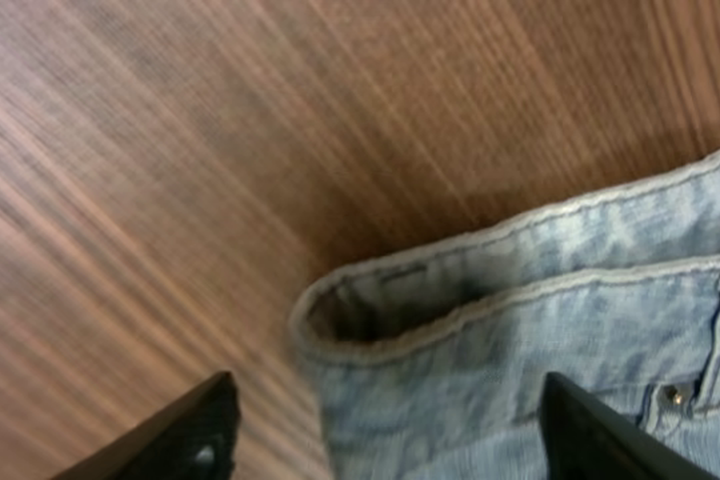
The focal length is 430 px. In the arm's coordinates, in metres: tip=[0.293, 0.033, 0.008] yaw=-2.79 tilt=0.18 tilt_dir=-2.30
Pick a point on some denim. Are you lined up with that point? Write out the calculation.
Denim: pixel (639, 288)
Where the gripper would land: (387, 394)
Offset right in the picture: about 0.059 m
Offset up in the picture: about 0.020 m
Picture right, in the arm's axes = (cos(yaw), sin(yaw)) = (cos(-2.79), sin(-2.79)) = (-0.939, -0.344)
Picture up, in the arm's axes = (-sin(yaw), cos(yaw)) = (0.344, -0.939)
Move = offset right * picture right + offset up * picture up = 0.059 * (-0.939, -0.344) + 0.020 * (0.344, -0.939) = (-0.049, -0.039) m
Goal = tip + move = (0.293, 0.033) + (-0.049, -0.039) = (0.244, -0.006) m
Length of the move = sqrt((-0.049)^2 + (-0.039)^2) = 0.063 m
Lined up (within 0.02 m)? 0.063 >= 0.02, so no
